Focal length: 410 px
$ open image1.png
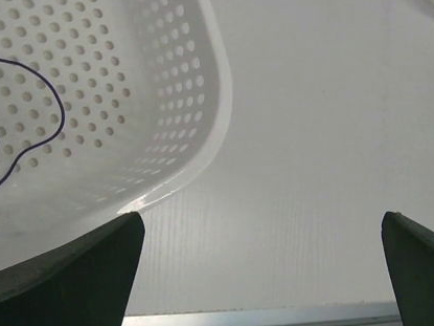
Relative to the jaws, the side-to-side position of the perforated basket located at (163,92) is 7 centimeters to the left.
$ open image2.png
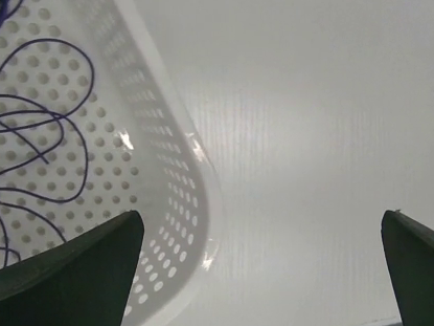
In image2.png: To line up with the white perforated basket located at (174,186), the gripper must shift left.
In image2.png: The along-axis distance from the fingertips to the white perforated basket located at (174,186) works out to 9 centimeters.
